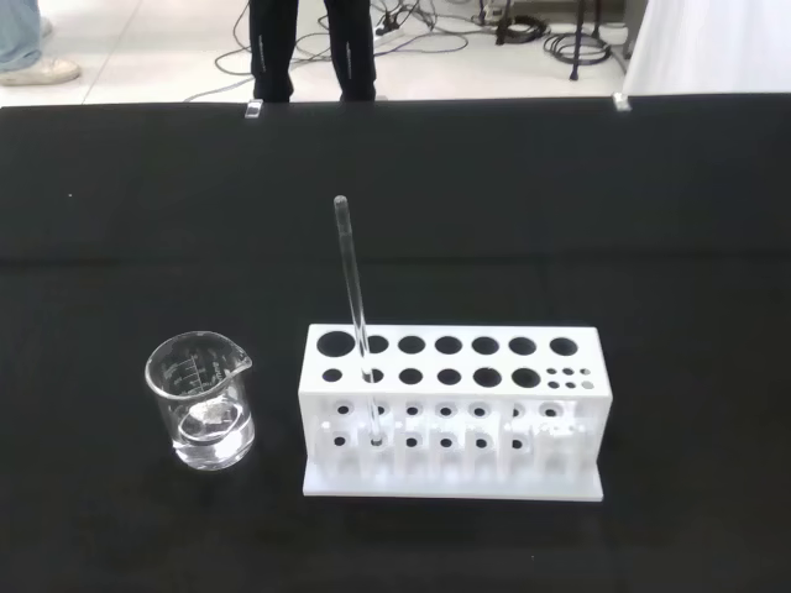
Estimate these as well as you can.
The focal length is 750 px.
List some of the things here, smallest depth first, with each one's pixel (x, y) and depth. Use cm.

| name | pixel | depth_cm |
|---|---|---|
| white test tube rack | [450, 412] | 55.7 |
| glass beaker | [195, 379] | 61.3 |
| black cable | [595, 51] | 275.1 |
| black cable | [538, 27] | 288.5 |

